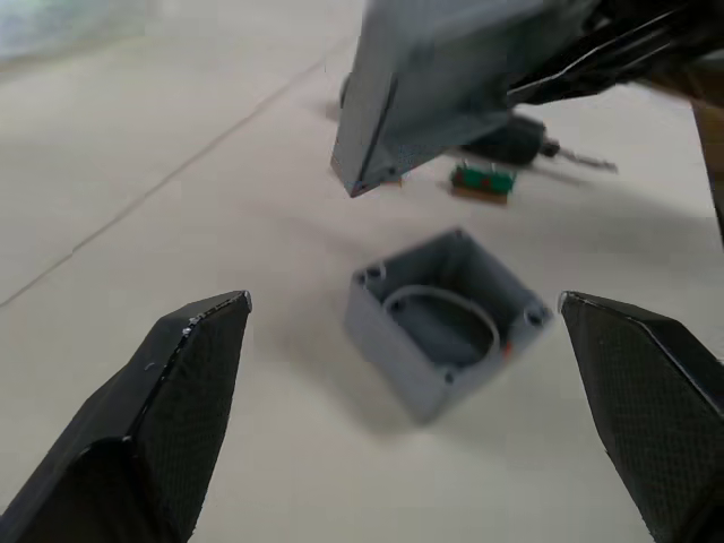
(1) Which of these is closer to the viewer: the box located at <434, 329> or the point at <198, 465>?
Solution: The point at <198, 465>
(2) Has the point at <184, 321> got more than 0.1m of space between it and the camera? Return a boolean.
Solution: False
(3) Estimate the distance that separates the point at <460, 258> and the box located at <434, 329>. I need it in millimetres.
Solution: ~43mm
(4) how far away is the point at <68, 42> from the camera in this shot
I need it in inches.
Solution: ~16.7in
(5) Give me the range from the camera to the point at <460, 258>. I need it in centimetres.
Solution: ~24.9cm
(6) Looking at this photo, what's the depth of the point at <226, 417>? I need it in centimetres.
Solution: ~8.6cm
